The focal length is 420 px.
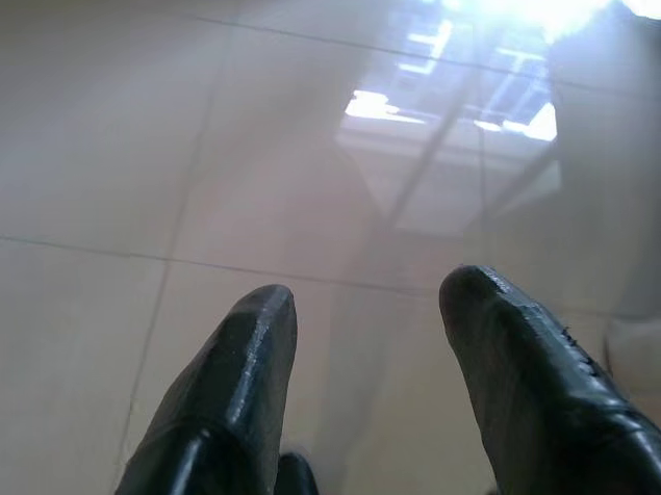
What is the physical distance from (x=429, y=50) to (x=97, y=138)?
74.6 cm

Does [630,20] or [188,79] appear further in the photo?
[630,20]

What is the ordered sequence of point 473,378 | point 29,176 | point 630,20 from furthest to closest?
point 630,20
point 29,176
point 473,378

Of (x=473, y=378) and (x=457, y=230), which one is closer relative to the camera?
(x=473, y=378)

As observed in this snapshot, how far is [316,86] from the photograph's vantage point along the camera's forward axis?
0.89 m

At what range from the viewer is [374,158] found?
85.3 centimetres

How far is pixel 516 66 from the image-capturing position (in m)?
0.99

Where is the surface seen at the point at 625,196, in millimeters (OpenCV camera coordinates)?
(641, -112, 900)

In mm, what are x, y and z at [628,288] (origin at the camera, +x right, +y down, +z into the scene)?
(605, 83, 839)

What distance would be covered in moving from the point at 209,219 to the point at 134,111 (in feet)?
0.91

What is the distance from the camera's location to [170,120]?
822 mm

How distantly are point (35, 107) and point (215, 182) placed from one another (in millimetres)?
393

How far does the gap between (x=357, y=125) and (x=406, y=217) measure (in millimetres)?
221

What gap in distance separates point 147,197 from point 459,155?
0.63m

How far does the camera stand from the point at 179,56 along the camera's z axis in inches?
34.24

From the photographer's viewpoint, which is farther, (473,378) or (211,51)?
(211,51)

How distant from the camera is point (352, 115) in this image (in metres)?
0.87

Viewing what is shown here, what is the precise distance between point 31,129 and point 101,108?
13.6 cm

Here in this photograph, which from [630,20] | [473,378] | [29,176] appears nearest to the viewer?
[473,378]

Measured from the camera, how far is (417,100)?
91.3 centimetres

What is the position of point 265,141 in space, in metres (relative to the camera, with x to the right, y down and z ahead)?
(-0.128, -0.209, 0.829)

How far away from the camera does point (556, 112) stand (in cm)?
95.6

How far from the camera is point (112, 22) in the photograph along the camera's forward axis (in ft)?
2.90
